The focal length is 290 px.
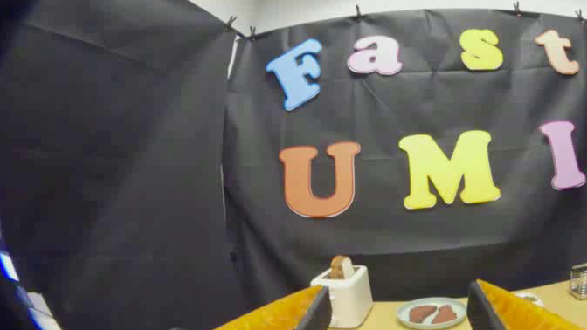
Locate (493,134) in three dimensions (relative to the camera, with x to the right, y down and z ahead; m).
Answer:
(0.719, -0.144, 0.854)

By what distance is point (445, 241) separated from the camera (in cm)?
82.6

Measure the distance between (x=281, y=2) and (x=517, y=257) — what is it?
8.263 ft

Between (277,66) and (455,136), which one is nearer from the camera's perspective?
(455,136)

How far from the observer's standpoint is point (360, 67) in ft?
3.708

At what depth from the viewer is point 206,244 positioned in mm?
1056

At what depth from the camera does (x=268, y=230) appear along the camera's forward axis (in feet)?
3.603

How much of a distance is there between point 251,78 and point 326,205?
785 millimetres

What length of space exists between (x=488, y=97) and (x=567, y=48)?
23.18 inches

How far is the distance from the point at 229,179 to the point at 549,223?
1.273m

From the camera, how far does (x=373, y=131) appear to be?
103.5cm

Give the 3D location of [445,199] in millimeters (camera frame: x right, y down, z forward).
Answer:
(509, 136, 866)

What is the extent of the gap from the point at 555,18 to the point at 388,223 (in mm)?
1476

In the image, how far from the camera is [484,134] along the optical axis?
0.866m

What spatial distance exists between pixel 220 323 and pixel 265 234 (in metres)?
0.481

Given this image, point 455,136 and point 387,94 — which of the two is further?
point 387,94

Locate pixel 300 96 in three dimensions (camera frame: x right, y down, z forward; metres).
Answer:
(0.014, -0.331, 1.196)

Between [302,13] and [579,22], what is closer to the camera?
[579,22]

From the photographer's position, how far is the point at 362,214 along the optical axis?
38.11 inches

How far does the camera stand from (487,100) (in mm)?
894

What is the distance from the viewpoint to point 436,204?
2.863ft
